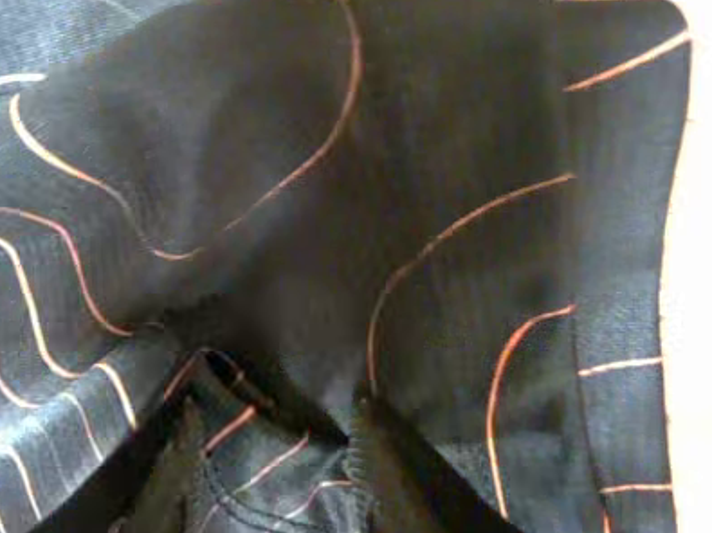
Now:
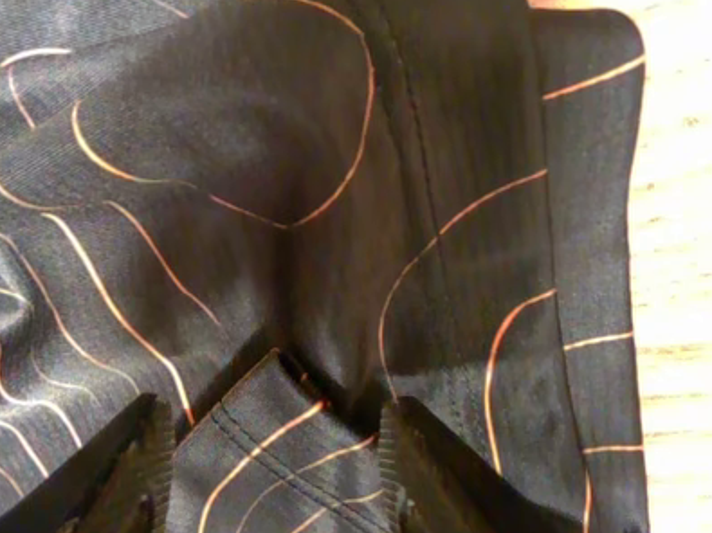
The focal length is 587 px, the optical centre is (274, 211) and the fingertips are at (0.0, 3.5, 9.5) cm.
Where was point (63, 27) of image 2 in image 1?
[45, 52]
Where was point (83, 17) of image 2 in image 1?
[67, 40]
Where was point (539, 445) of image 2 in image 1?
[550, 480]
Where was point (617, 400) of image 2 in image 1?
[642, 433]
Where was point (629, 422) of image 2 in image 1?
[657, 457]
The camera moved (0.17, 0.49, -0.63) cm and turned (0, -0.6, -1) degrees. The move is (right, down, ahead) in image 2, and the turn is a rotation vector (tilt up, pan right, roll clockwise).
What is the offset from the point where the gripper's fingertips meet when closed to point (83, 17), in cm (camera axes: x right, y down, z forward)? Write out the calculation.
Same point in image 1: (67, 40)
Lens distortion: small, but the shift is too small to rely on once the turn is undone
Depth by eye ≈ 9.6 cm
Right of the camera = (x - centre x) * depth / focal length = (83 - 274) * 9.6 / 587 = -3.1 cm
Down from the camera = (y - centre y) * depth / focal length = (17 - 211) * 9.6 / 587 = -3.2 cm
Offset = (right, down, depth) - fingertips = (-3.1, -3.2, 9.6) - (0.0, 3.5, 9.5) = (-3.1, -6.7, 0.1) cm
Would closing now pinch that exact spot? no
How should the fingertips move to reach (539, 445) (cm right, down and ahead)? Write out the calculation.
Same point in image 1: (550, 480)
Lens distortion: small
With the camera's turn undone = (550, 480) rotated by (0, 0.6, 1) degrees = (553, 486)
Parallax in y = 486 - 445 = 41 px
Pixels from centre = 486 - 211 = 275 px
Depth = (focal length * move down - pixels from centre * move ahead) / parallax = (587 * 0.49 - 275 * (-0.63)) / 41 = (287.63 - (-173.25)) / 41 = 460.88 / 41 = 11.2 cm
Right of the camera = (x - centre x) * depth / focal length = (539 - 274) * 11.2 / 587 = 5.1 cm
Down from the camera = (y - centre y) * depth / focal length = (445 - 211) * 11.2 / 587 = 4.5 cm
Offset = (right, down, depth) - fingertips = (5.1, 4.5, 11.2) - (0.0, 3.5, 9.5) = (5.1, 1.0, 1.7) cm
Would closing now pinch that exact spot? no
